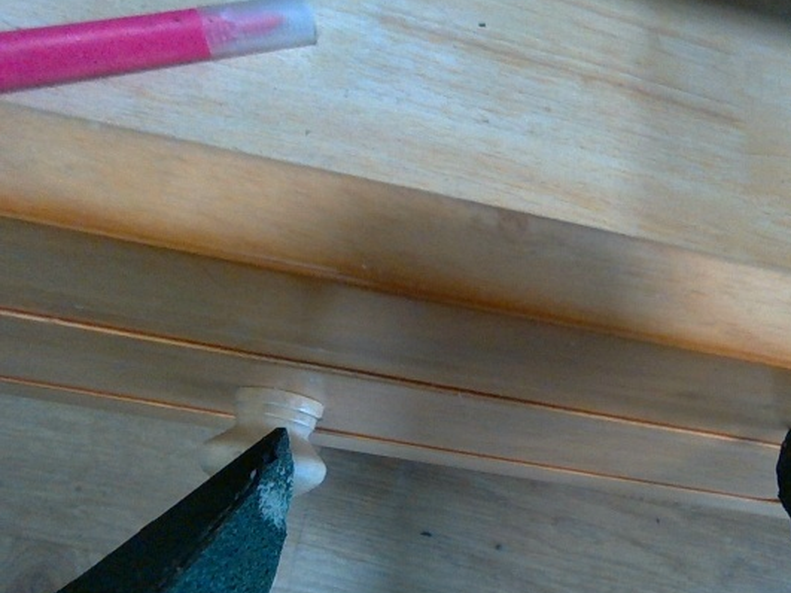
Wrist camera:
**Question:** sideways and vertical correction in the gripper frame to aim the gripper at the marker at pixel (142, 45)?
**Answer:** Left 11.0 cm; up 5.0 cm

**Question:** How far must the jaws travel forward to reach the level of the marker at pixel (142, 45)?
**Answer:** Approx. 11.7 cm

